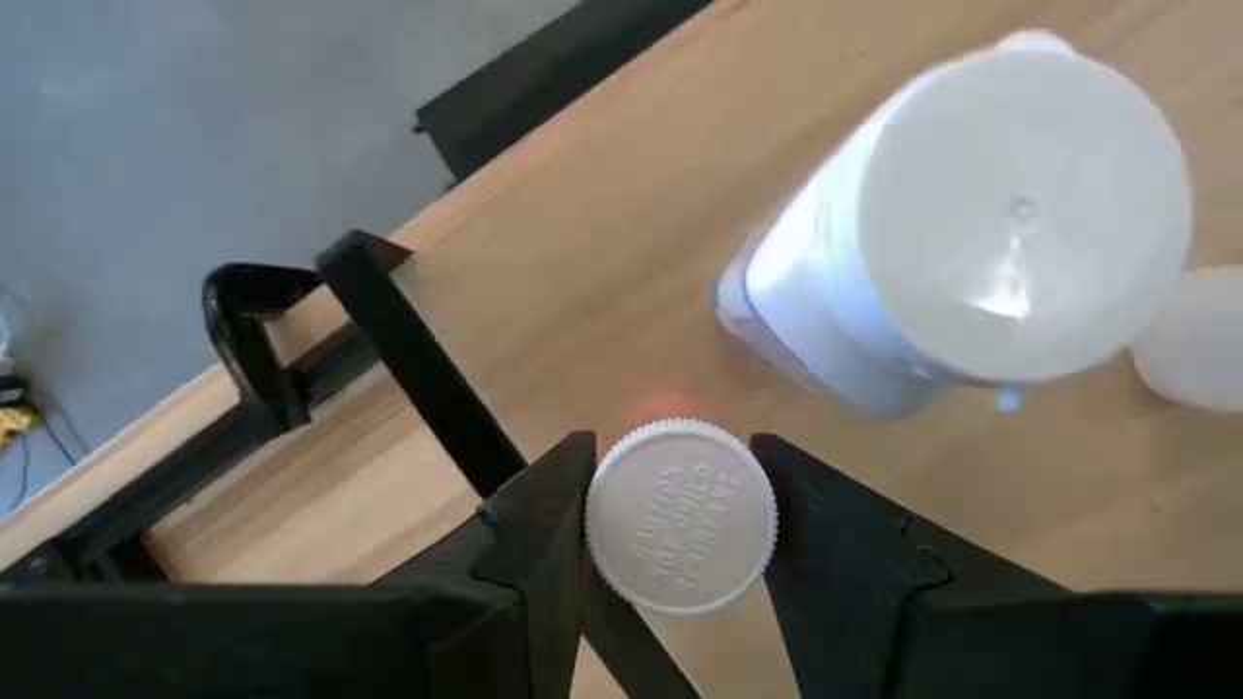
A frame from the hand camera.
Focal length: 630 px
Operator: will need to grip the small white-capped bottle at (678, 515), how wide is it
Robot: Approx. 2.8 centimetres
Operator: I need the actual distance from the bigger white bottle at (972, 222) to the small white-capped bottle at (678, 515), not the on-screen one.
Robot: Approx. 5.3 centimetres
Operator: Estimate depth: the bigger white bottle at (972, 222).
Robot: Approx. 7.1 centimetres
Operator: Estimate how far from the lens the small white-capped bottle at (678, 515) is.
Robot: Approx. 9.0 centimetres
